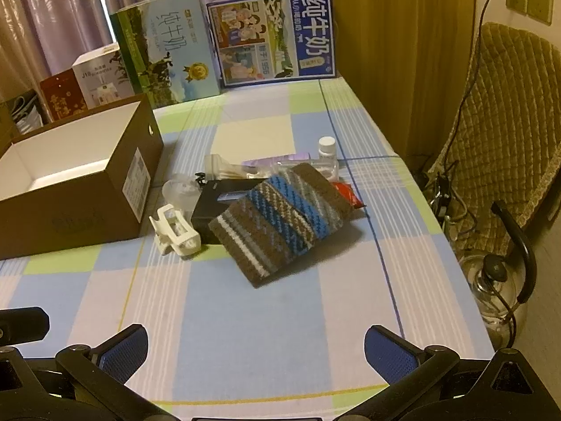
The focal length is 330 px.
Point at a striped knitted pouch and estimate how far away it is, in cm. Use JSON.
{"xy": [295, 208], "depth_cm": 34.9}
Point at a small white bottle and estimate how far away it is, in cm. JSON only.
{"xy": [327, 144], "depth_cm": 45.2}
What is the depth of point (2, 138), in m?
1.104
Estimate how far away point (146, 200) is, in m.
0.497
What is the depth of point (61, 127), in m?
0.534
